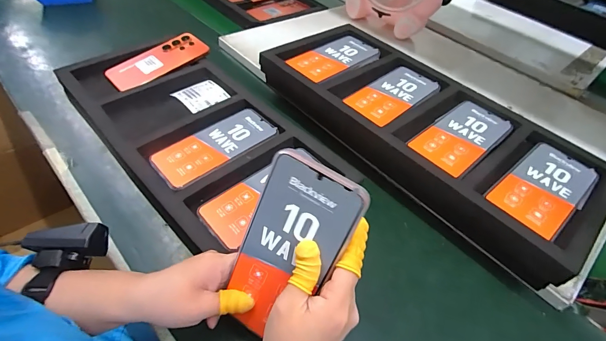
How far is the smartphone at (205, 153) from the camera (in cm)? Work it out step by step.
Opposite edges: (160, 175), (262, 117)
True size across the line of sight ≈ 16.6 cm
Apparent size = √((262 − 160)² + (175 − 117)²) = 117 px
Focal length ≈ 330 px
Depth = focal length × true size ÷ apparent size = 330 × 16.6 ÷ 117 = 46.8 cm
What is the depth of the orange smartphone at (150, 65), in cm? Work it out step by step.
Opposite edges: (112, 84), (202, 41)
True size across the line of sight ≈ 17.8 cm
Apparent size = √((202 − 112)² + (84 − 41)²) = 100 px
Depth = focal length × true size ÷ apparent size = 330 × 17.8 ÷ 100 = 58.7 cm
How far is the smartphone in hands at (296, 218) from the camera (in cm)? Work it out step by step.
Opposite edges: (328, 167), (247, 328)
True size across the line of sight ≈ 14.8 cm
Apparent size = √((328 − 247)² + (328 − 167)²) = 180 px
Depth = focal length × true size ÷ apparent size = 330 × 14.8 ÷ 180 = 27.1 cm
